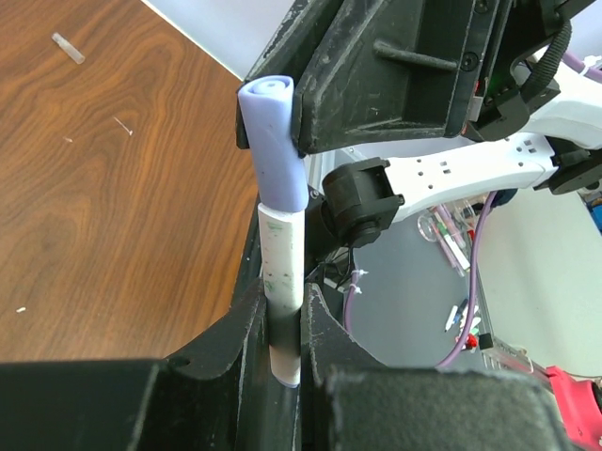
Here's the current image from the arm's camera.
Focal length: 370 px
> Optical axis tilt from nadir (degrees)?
52°.
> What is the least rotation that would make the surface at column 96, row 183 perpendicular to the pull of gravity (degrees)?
0°.
